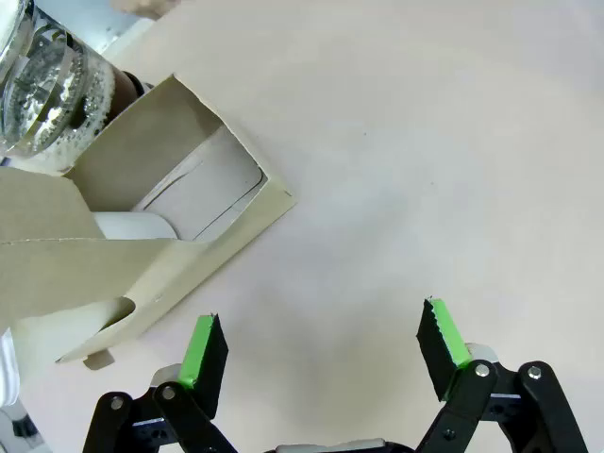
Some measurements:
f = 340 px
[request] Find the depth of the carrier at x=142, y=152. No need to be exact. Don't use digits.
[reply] Twenty-one centimetres.
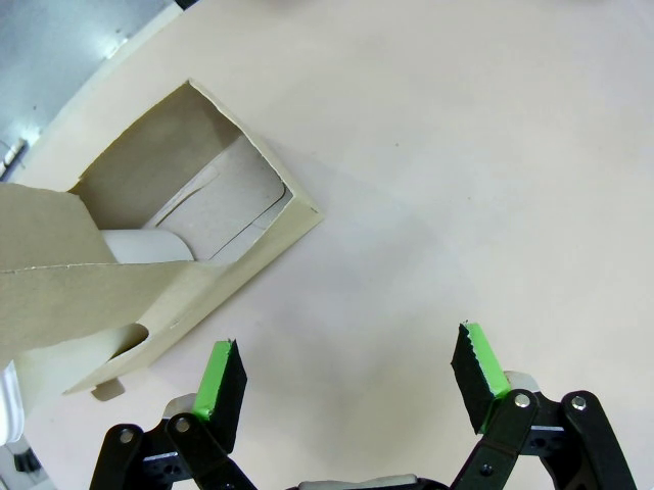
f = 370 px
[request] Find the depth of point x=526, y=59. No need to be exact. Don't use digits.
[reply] Twenty-three centimetres.
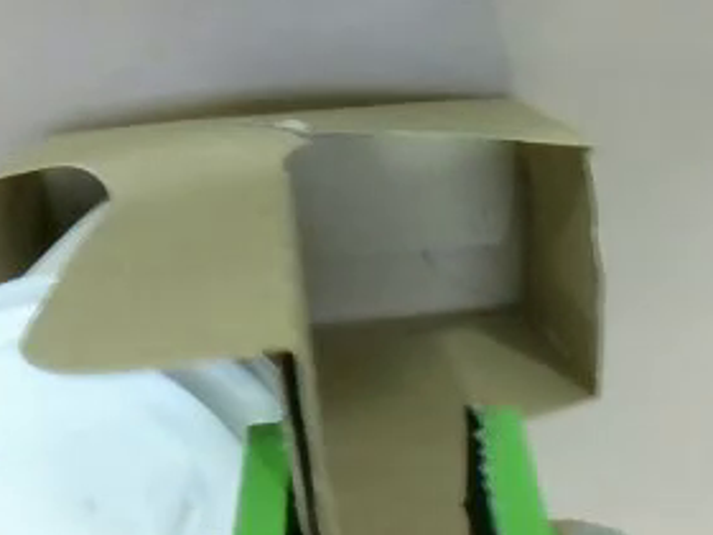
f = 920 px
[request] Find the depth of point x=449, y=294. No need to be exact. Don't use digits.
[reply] Thirty-six centimetres.
